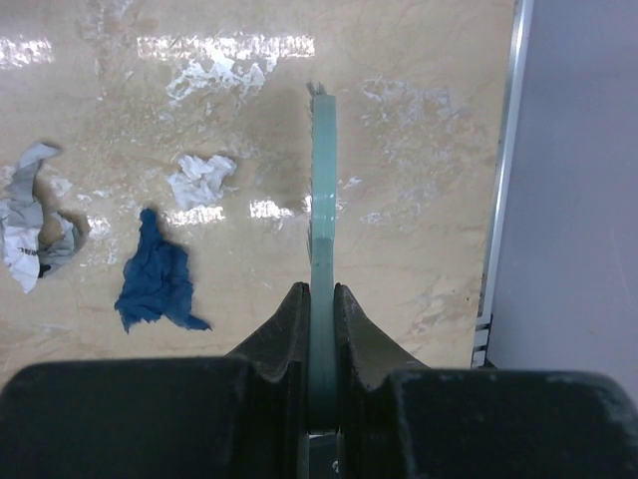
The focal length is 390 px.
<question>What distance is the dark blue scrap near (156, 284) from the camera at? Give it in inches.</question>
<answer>12.2 inches</answer>
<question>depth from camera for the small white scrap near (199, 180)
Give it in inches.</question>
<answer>11.6 inches</answer>
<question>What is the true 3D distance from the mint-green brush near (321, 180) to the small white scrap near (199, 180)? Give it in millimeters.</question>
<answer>168 millimeters</answer>
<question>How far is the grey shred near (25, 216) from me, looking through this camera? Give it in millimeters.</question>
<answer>276 millimeters</answer>
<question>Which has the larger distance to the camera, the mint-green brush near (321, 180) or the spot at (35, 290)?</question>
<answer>The spot at (35, 290)</answer>
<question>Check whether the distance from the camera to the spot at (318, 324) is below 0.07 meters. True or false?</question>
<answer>False</answer>
